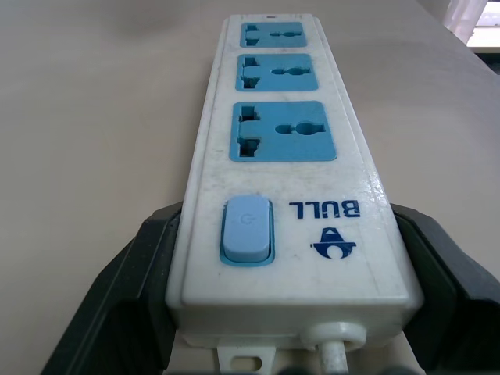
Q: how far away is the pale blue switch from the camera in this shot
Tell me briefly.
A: The camera is separated from the pale blue switch by 7.3 cm.
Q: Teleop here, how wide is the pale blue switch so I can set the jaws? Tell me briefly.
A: The physical width of the pale blue switch comes out to 1.1 cm.
